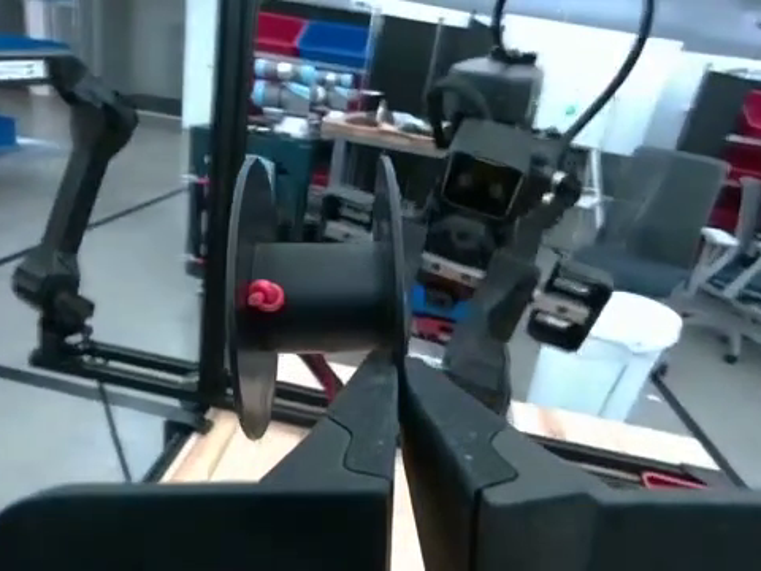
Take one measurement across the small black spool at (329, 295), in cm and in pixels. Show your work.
Physical size ≈ 3.8 cm
Edges: (227, 298), (405, 294)
Apparent size = √((405 - 227)² + (298 - 294)²) = 178 px
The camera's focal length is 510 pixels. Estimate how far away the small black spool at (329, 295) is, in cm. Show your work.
Distance = focal length · physical size / apparent size = 510 · 3.8 / 178 = 10.9 cm
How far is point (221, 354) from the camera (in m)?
0.701
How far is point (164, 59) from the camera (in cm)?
549.4
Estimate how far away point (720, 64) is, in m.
4.343
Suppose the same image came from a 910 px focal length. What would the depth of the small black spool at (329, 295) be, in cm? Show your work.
Distance = focal length · physical size / apparent size = 910 · 3.8 / 178 = 19.4 cm
